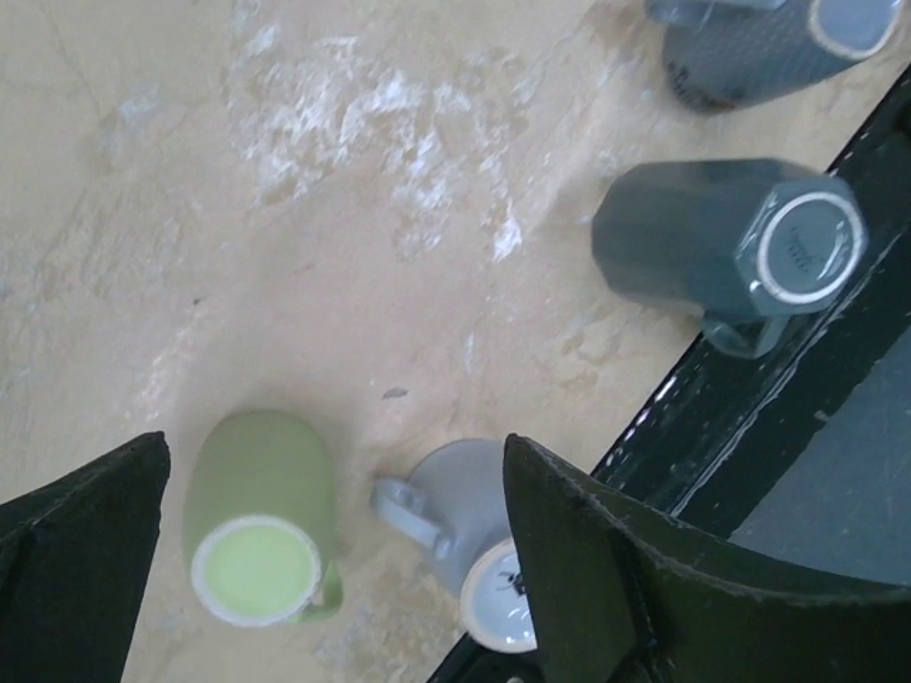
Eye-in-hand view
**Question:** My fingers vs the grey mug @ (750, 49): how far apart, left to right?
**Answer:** Roughly 19.0 centimetres to the right for the grey mug @ (750, 49).

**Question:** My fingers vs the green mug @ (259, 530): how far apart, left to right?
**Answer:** Roughly 3.9 centimetres to the left for the green mug @ (259, 530).

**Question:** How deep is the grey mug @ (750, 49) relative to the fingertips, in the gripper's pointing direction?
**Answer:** 21.4 centimetres more.

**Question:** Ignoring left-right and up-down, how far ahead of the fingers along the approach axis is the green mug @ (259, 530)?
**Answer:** 3.7 centimetres more.

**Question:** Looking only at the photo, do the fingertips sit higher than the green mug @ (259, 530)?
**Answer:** Yes.

